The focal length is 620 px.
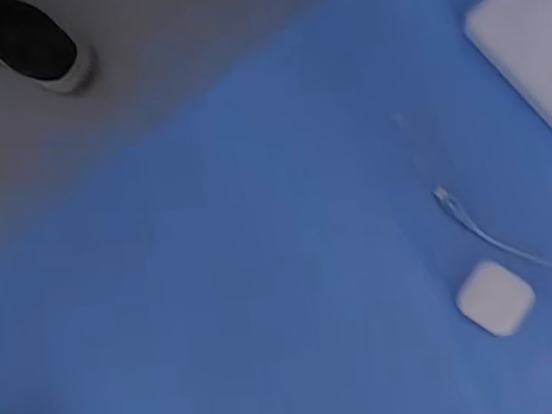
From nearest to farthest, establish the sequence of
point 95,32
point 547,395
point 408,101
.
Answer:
1. point 547,395
2. point 408,101
3. point 95,32

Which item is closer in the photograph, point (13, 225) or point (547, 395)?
point (547, 395)

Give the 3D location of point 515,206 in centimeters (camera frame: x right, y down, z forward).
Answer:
(17.7, 0.0, 45.9)

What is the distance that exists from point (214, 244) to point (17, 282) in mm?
179

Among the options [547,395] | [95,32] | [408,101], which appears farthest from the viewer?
[95,32]

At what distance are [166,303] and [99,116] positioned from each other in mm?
533

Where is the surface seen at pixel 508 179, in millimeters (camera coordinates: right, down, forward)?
(173, -20, 463)

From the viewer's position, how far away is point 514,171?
46.3 centimetres

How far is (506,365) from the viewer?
1.452 feet

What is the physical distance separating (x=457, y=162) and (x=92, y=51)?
2.246 feet

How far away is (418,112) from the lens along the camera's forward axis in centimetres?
48.0

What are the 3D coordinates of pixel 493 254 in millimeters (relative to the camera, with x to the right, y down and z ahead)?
(159, 35, 452)

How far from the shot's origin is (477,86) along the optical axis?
0.474 meters

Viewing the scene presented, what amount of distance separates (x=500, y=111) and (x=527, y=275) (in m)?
0.124

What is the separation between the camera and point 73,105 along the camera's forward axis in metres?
0.985

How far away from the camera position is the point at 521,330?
444 mm

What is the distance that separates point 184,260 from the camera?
1.921 feet

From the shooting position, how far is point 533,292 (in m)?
0.445

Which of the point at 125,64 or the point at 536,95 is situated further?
the point at 125,64

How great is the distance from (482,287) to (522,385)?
76 millimetres

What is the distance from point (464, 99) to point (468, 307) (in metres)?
0.157

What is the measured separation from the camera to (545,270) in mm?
446

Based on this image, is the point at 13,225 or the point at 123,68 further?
the point at 123,68
